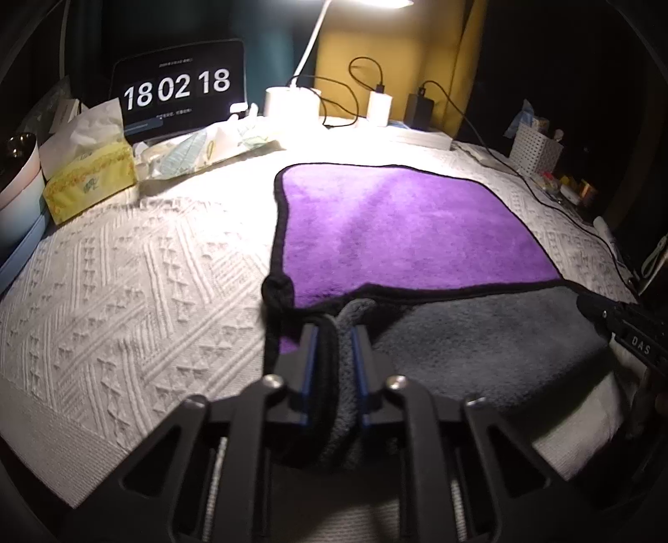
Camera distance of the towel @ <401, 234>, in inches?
8.1 in or so.
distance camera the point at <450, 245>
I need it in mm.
The camera is 204 mm from the point at <450, 245>.
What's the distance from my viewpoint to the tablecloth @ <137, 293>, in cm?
Looks like 13.5 cm.
